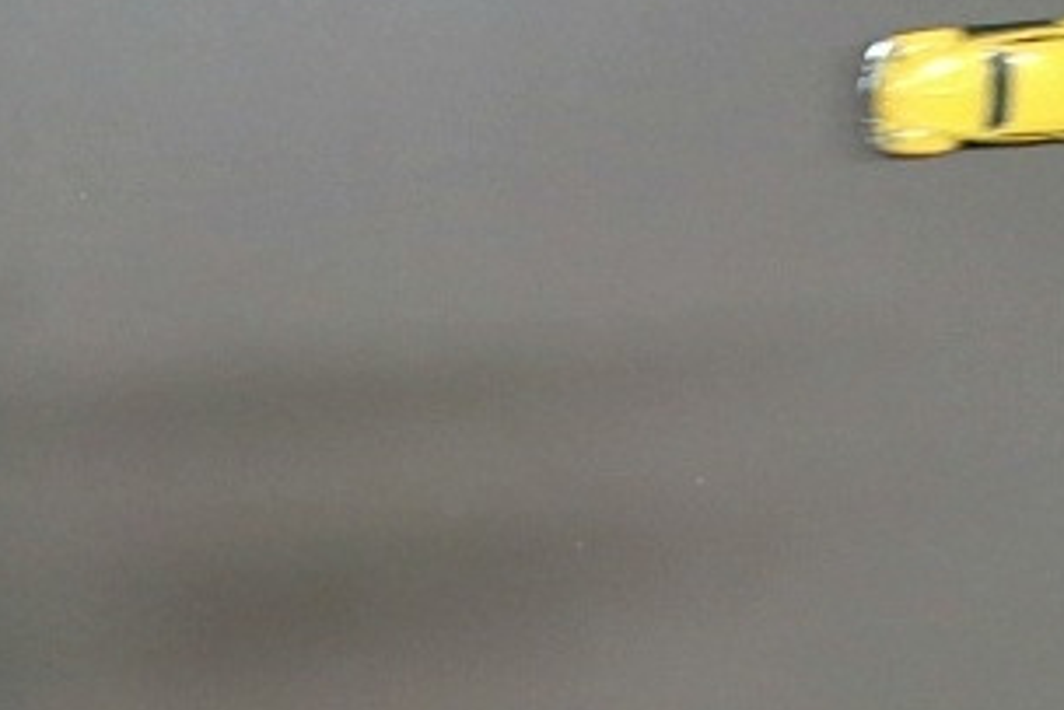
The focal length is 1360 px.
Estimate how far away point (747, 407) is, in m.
0.566
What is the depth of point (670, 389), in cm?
56.5
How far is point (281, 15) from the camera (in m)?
0.525
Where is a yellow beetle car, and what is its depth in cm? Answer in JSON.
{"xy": [1051, 78], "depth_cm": 51.8}
